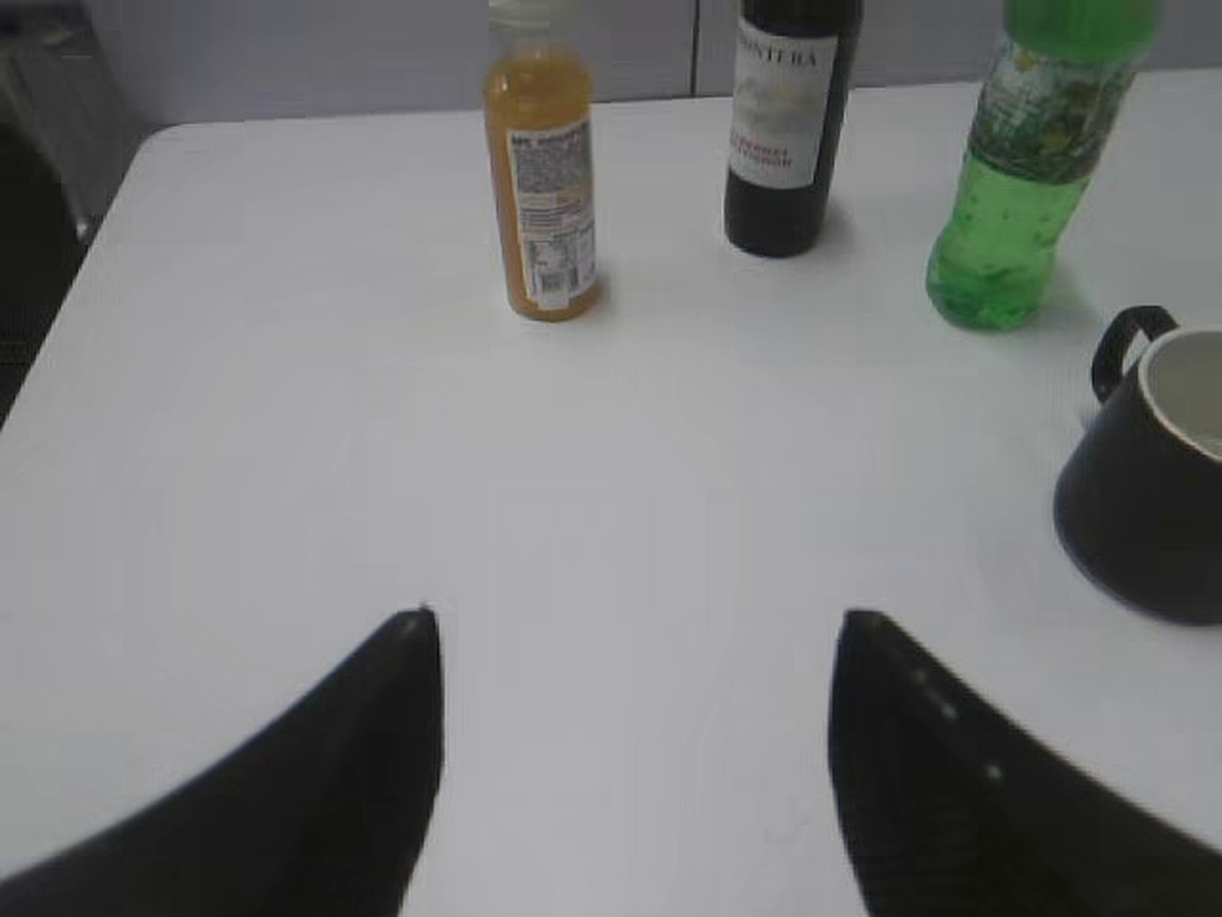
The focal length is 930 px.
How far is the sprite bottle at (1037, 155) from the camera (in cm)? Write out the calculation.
Real size ≈ 5.5 cm
Endpoints: (971, 136), (1092, 172)
Apparent size = √((1092 - 971)² + (172 - 136)²) = 126 px
Depth = focal length · real size / apparent size = 930 · 5.5 / 126 = 40.6 cm
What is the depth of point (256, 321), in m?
0.512
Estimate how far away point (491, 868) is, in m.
0.316
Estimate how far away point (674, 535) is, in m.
0.409
